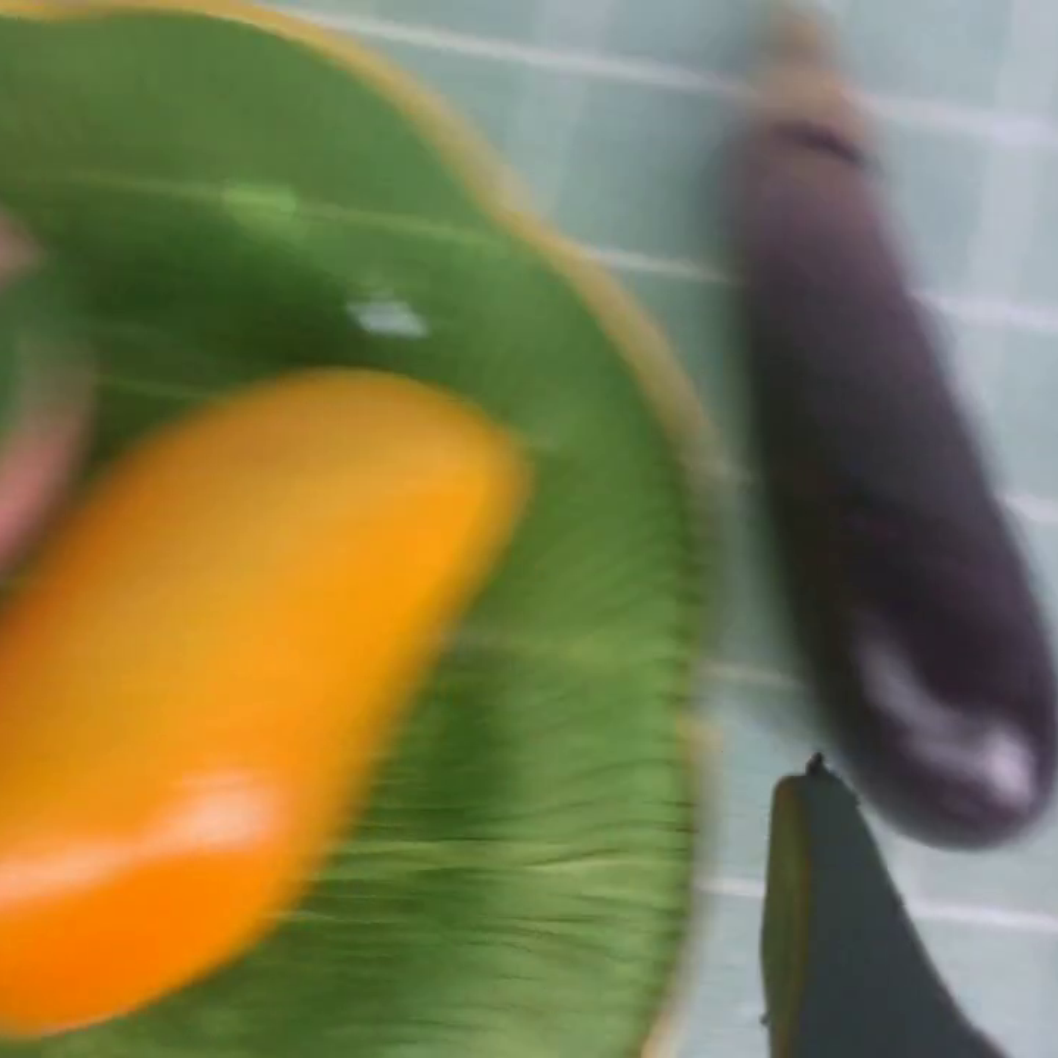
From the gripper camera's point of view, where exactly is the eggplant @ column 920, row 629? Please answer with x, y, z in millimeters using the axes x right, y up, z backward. (79, -13, -233)
